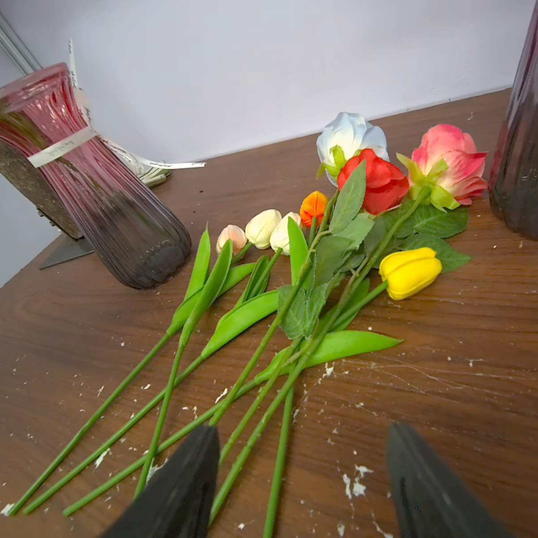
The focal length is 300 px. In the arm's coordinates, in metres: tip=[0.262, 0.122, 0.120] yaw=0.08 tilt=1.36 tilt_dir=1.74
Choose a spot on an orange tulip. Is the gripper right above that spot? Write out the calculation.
Orange tulip: at (313, 208)
Where the gripper would land: (364, 529)
Offset right in the image ≈ 0.000 m
Offset up in the image ≈ 0.249 m
Image right, in the arm's axes = (cos(yaw), sin(yaw)) = (cos(0.08), sin(0.08)) = (0.997, 0.080)
Image up, in the arm's axes = (-sin(yaw), cos(yaw)) = (-0.080, 0.997)
Move = offset right × image right + offset up × image up = 0.000 × (0.997, 0.080) + 0.249 × (-0.080, 0.997) = (-0.020, 0.248) m
Goal = tip + move = (0.262, 0.122) + (-0.020, 0.248) = (0.242, 0.370) m
Length of the move = √((-0.020)² + 0.248²) = 0.249 m
Lined up (within 0.02 m)? 0.249 ≥ 0.02, so no
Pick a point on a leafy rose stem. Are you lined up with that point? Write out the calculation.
Leafy rose stem: at (307, 352)
Where the gripper would land: (364, 529)
Offset right in the image ≈ -0.021 m
Offset up in the image ≈ 0.098 m
Image right, in the arm's axes = (cos(yaw), sin(yaw)) = (cos(0.08), sin(0.08)) = (0.997, 0.080)
Image up, in the arm's axes = (-sin(yaw), cos(yaw)) = (-0.080, 0.997)
Move = offset right × image right + offset up × image up = -0.021 × (0.997, 0.080) + 0.098 × (-0.080, 0.997) = (-0.029, 0.096) m
Goal = tip + move = (0.262, 0.122) + (-0.029, 0.096) = (0.233, 0.218) m
Length of the move = √((-0.029)² + 0.096²) = 0.100 m
Lined up (within 0.02 m)? 0.100 ≥ 0.02, so no
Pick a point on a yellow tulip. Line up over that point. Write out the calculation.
Yellow tulip: at (411, 270)
Where the gripper would land: (364, 529)
Offset right in the image ≈ 0.068 m
Offset up in the image ≈ 0.135 m
Image right, in the arm's axes = (cos(yaw), sin(yaw)) = (cos(0.08), sin(0.08)) = (0.997, 0.080)
Image up, in the arm's axes = (-sin(yaw), cos(yaw)) = (-0.080, 0.997)
Move = offset right × image right + offset up × image up = 0.068 × (0.997, 0.080) + 0.135 × (-0.080, 0.997) = (0.057, 0.140) m
Goal = tip + move = (0.262, 0.122) + (0.057, 0.140) = (0.319, 0.262) m
Length of the move = √(0.057² + 0.140²) = 0.151 m
Lined up before the move (within 0.02 m)? 0.151 ≥ 0.02, so no
